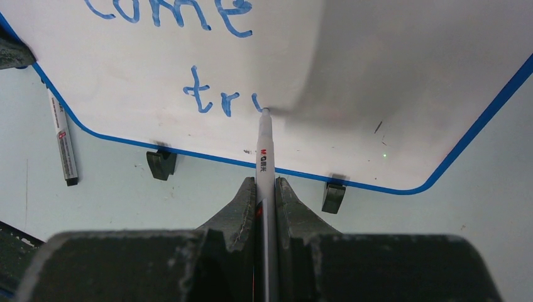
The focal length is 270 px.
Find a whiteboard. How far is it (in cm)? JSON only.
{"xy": [383, 78], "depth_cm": 14.4}
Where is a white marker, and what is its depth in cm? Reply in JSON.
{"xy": [265, 178], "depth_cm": 13.0}
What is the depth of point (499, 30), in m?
0.115
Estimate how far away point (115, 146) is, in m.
0.266
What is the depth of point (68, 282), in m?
0.031
